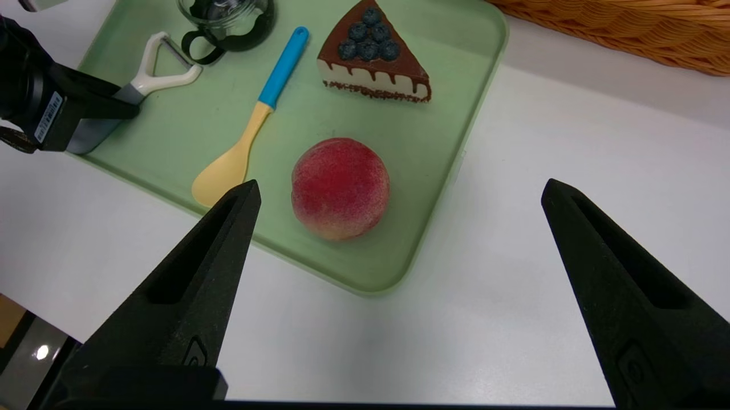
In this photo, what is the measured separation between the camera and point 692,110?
0.935ft

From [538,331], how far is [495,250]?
65 mm

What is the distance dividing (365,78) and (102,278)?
0.958 feet

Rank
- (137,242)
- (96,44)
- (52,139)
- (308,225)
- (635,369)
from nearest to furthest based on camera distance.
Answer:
(635,369)
(308,225)
(52,139)
(137,242)
(96,44)

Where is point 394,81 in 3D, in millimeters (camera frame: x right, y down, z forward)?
(21, -99, 290)

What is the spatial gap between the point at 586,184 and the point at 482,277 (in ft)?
0.356

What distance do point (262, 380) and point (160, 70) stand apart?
0.310 metres

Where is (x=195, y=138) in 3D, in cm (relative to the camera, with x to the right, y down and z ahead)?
(-16.0, -6.4, 34.3)

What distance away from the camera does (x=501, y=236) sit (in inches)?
11.30

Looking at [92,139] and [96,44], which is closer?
[92,139]

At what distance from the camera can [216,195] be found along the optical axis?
1.059ft

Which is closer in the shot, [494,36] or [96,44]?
[494,36]

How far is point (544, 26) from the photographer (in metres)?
0.315

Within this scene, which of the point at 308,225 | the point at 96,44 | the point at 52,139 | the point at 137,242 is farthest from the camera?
the point at 96,44

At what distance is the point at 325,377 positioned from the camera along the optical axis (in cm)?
28.5

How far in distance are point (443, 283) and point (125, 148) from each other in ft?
1.052

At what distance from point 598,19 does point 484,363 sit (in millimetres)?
272

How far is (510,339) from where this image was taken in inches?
10.67

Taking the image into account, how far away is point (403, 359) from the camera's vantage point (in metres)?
0.279

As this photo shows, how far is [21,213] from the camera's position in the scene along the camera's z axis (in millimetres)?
357

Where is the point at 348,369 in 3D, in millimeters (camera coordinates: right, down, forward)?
(-15, 125, 283)

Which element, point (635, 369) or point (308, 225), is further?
point (308, 225)

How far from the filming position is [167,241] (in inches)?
12.95
